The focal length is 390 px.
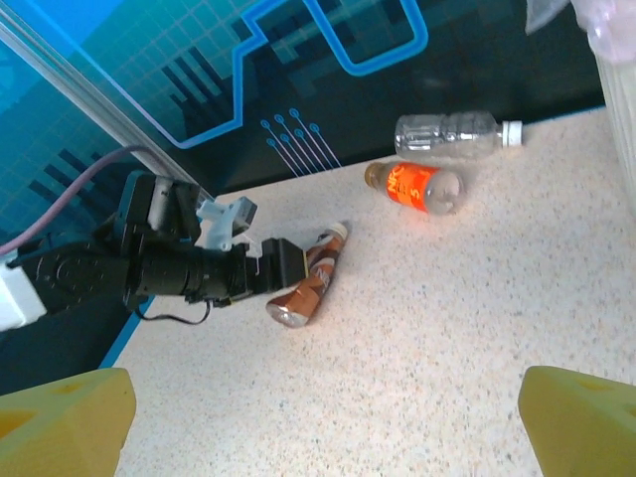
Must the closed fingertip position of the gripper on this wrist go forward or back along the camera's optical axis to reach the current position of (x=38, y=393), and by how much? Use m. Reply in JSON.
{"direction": "back", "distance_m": 0.017}

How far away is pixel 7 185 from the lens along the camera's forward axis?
0.703 m

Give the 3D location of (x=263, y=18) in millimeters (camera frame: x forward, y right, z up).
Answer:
(548, -79, 319)

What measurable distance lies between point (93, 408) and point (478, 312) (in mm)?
384

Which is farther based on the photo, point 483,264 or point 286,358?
point 286,358

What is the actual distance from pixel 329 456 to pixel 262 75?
0.555 meters

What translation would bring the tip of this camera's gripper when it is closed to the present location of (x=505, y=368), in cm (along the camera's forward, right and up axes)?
(25.8, 16.8, -8.0)

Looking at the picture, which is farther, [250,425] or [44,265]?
[250,425]

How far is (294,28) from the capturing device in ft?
1.786

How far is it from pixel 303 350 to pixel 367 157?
1.200ft

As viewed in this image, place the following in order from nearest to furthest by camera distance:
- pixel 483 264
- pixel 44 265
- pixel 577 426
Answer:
1. pixel 577 426
2. pixel 44 265
3. pixel 483 264

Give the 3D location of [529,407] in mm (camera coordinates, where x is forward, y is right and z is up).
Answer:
(90, 49, -39)

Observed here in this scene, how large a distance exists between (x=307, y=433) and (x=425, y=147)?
393 millimetres

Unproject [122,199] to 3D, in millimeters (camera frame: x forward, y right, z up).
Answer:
(381, -194, 43)

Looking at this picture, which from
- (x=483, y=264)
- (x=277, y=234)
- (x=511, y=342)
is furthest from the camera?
(x=277, y=234)

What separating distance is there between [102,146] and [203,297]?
59.3 centimetres

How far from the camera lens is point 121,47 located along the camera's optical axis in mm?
688

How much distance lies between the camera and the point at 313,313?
530 millimetres

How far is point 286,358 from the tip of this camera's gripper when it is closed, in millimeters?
433

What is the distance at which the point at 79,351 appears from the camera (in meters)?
0.770

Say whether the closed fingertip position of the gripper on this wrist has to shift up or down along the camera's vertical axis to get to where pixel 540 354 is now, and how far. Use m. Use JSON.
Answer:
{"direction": "down", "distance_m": 0.065}

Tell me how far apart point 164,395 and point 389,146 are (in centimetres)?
54.0

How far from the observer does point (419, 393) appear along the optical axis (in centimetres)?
38.1

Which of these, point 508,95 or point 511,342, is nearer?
point 511,342

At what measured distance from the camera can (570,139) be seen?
464 millimetres

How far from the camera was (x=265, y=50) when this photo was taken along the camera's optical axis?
59.1 cm

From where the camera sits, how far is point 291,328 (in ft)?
1.761
